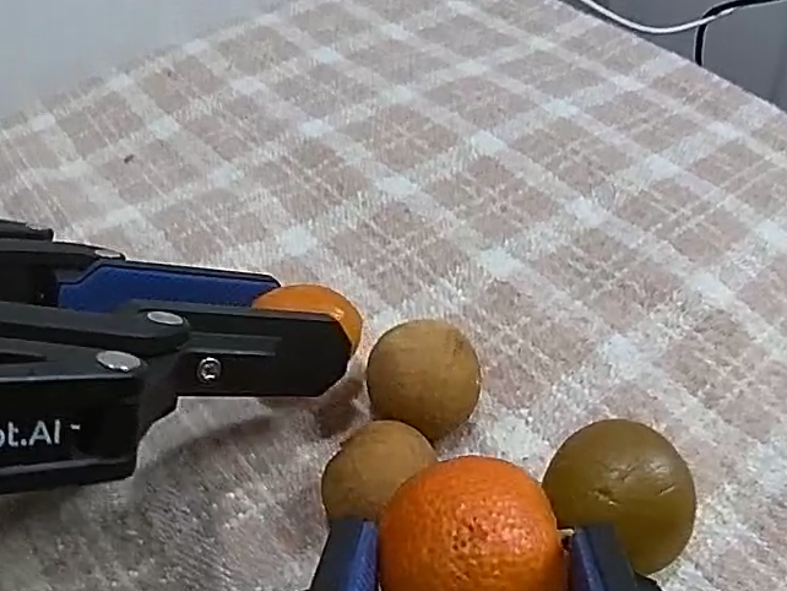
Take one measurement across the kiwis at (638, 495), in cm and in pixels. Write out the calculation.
Real span ≈ 3.2 cm
Edge pixels: (557, 448), (693, 528)
Span in pixels = sqrt((693 - 557)^2 + (528 - 448)^2) = 158 px
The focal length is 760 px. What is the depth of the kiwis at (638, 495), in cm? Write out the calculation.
Distance = focal length * real span / span in pixels = 760 * 3.2 / 158 = 15.4 cm
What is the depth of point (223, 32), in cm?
32.5
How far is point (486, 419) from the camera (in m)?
0.185
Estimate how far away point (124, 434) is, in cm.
10.1
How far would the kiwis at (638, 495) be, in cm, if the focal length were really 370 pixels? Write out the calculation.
Distance = focal length * real span / span in pixels = 370 * 3.2 / 158 = 7.5 cm
